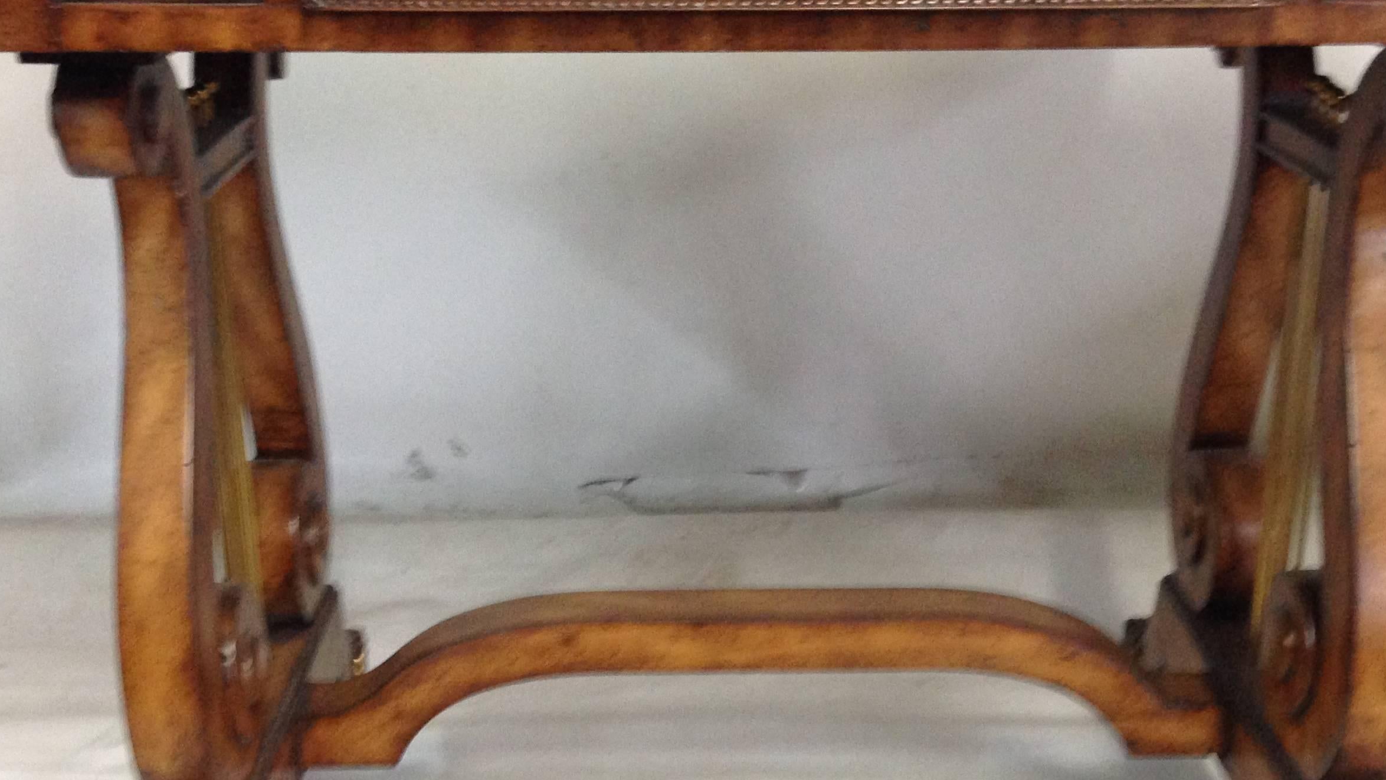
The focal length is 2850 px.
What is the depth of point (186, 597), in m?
1.75
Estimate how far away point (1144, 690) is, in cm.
203.8
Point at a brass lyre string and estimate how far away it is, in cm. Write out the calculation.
Location: (1294, 415)
Opposite edges: (1256, 631), (1317, 188)
Apparent size = sqrt((1317 - 1256)^2 + (631 - 188)^2) = 447 px
Actual size: about 31.0 cm
Distance from the camera = focal length * actual size / apparent size = 2850 * 31.0 / 447 = 197.7 cm
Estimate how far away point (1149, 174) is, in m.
2.59
